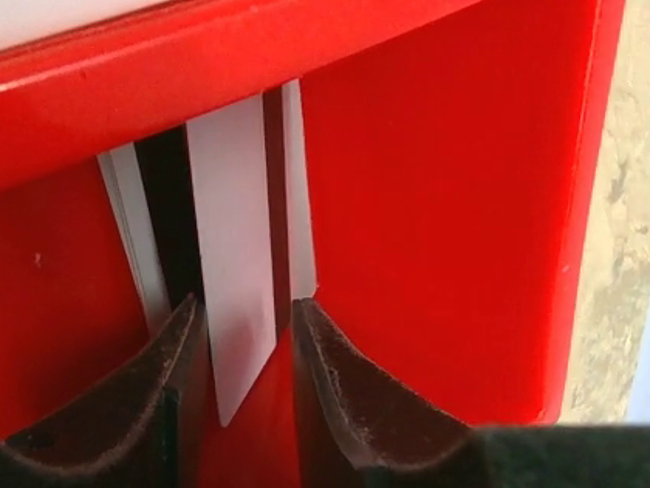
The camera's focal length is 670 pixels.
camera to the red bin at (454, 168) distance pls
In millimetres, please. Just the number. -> 147
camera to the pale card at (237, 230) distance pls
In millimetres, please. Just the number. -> 164
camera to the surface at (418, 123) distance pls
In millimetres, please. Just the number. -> 148
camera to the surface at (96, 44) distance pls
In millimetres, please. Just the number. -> 58
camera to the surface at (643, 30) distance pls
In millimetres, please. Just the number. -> 305
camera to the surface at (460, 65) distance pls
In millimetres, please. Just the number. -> 135
